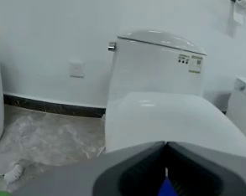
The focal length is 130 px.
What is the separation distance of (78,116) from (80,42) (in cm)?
51.8

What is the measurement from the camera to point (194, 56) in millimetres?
428

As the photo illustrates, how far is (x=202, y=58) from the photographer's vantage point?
0.424 metres

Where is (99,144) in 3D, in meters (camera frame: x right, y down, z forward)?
(-0.148, 0.281, 0.784)

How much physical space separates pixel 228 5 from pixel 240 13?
10.8cm

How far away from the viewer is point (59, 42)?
0.699 meters

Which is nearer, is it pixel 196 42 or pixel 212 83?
pixel 196 42

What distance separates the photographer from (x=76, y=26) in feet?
2.132

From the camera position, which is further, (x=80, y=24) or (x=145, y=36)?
(x=80, y=24)

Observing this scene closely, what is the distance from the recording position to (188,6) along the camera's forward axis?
547mm

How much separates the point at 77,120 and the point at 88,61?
42.6cm

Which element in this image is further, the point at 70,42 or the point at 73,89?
the point at 73,89

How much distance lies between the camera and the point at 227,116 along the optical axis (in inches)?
29.16

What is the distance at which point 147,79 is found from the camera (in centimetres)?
46.4

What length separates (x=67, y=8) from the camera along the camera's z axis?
1.968 feet

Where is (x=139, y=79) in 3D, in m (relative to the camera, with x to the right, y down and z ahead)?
(0.060, -0.069, 0.460)

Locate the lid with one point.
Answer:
(169, 116)

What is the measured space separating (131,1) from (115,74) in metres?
0.446

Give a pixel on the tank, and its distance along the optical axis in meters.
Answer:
(157, 63), 0.446 meters
